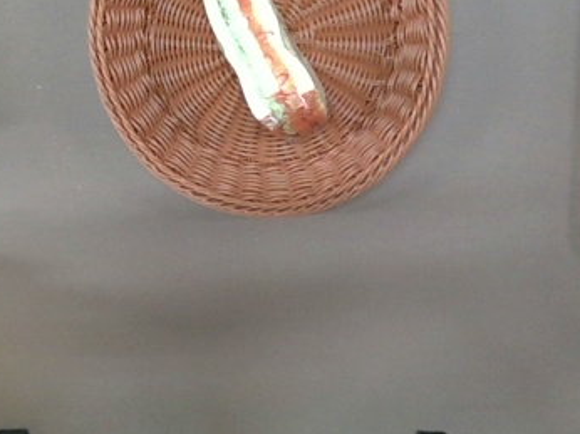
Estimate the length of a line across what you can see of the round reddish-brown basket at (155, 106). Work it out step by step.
Real size ≈ 28.9 cm
Edge pixels: (89, 28), (448, 28)
Size in pixels = 448 − 89 = 359 px
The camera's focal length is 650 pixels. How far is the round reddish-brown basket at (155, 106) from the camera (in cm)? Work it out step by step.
Distance from the camera = focal length × real size ÷ size in pixels = 650 × 28.9 ÷ 359 = 52.3 cm
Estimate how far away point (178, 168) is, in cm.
57.1
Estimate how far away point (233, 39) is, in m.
0.50
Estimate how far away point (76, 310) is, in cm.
66.5
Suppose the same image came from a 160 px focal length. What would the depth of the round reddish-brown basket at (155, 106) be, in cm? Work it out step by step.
Distance from the camera = focal length × real size ÷ size in pixels = 160 × 28.9 ÷ 359 = 12.9 cm
